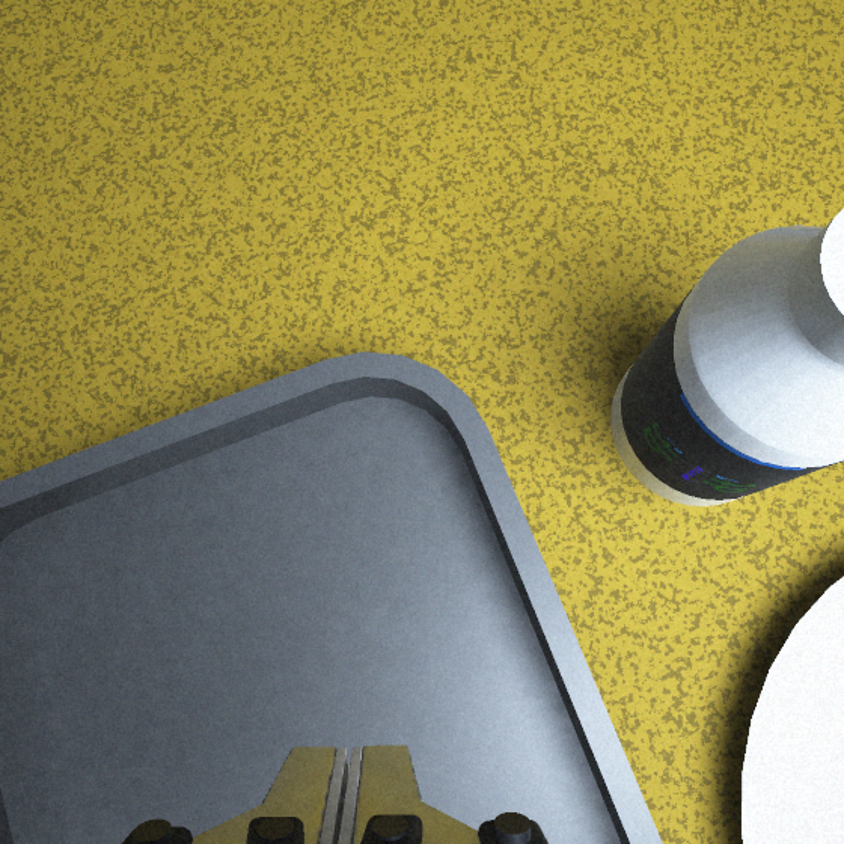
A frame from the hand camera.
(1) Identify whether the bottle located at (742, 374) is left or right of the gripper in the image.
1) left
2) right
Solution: 2)
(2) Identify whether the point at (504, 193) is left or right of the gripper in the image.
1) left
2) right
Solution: 2)
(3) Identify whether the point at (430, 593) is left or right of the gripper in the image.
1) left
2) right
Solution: 2)
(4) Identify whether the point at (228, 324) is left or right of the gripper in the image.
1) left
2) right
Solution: 1)
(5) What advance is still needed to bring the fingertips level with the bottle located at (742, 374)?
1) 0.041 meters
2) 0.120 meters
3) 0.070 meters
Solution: 1)
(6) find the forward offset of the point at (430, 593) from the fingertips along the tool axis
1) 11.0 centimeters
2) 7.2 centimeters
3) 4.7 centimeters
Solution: 1)
